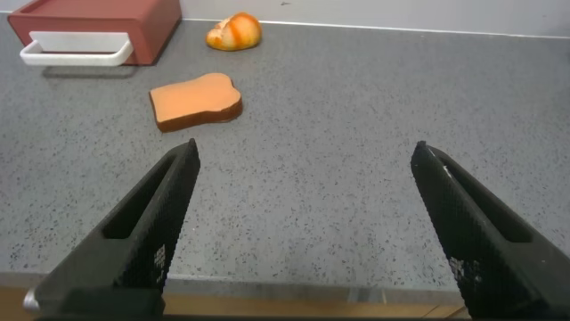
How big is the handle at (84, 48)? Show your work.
True size: about 15.7 cm
Endpoints: (23, 48), (132, 48)
Size in pixels = 132 - 23 = 109 px
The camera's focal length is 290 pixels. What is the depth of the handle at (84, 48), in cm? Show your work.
Distance from the camera = focal length * true size / size in pixels = 290 * 15.7 / 109 = 41.8 cm
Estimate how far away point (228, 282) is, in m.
0.25
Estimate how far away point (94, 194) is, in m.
0.31
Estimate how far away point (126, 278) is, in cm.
6.4
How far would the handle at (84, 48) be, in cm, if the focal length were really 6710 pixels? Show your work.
Distance from the camera = focal length * true size / size in pixels = 6710 * 15.7 / 109 = 966.5 cm
